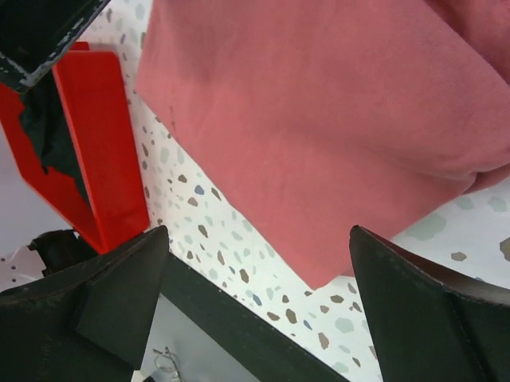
> left or right of the jaws: the red cloth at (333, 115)
right
> Would the hand remain short of the red cloth following a 11 cm forward move along its axis? (Y/N)
N.
